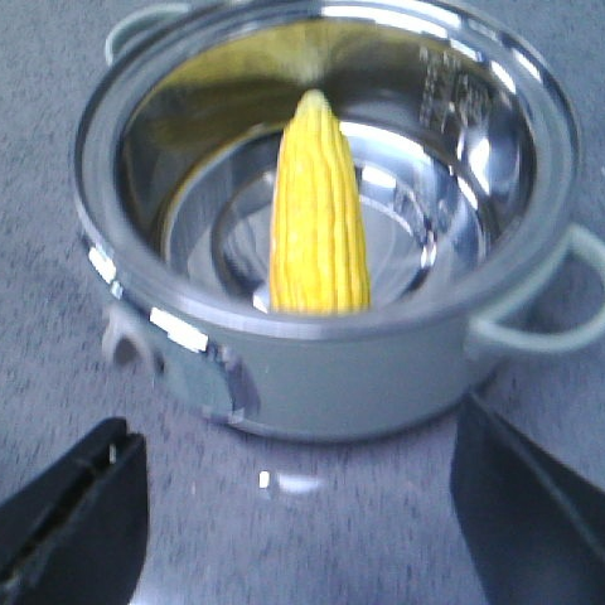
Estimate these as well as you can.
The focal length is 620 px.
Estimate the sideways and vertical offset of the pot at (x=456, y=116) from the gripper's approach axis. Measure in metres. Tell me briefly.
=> Shift 0.094 metres right and 0.038 metres up.
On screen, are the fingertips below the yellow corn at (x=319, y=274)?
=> Yep.
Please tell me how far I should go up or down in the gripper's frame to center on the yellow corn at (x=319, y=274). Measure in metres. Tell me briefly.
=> Shift 0.027 metres down.
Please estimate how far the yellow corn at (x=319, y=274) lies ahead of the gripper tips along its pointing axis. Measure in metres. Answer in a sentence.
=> The axial distance from the jaws to the yellow corn at (x=319, y=274) is 0.183 metres.
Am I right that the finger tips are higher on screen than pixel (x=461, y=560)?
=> Yep.
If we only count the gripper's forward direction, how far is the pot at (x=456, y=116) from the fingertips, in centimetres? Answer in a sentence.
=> For the fingertips to be even with the pot at (x=456, y=116), the arm must advance 27.0 centimetres.
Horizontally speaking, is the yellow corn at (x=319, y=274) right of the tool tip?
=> Yep.
